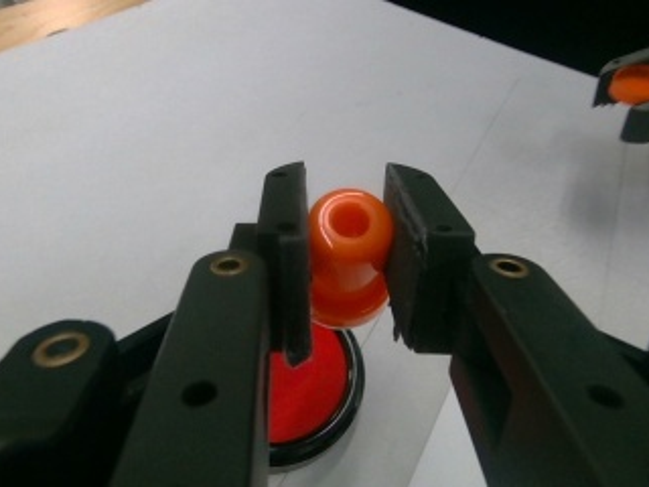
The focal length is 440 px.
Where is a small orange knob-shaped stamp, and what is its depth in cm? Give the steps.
Location: (349, 266)
Endpoints: (350, 189), (350, 325)
Span in pixels = 325 − 189 = 136 px
Physical span ≈ 3.2 cm
Depth = focal length × physical span / span in pixels = 440 × 3.2 / 136 = 10.4 cm
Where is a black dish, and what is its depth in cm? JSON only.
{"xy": [313, 384], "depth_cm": 15.6}
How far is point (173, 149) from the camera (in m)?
0.25
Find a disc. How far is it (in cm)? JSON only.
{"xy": [643, 84], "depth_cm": 21.8}
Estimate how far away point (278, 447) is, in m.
0.14
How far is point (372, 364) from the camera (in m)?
0.18
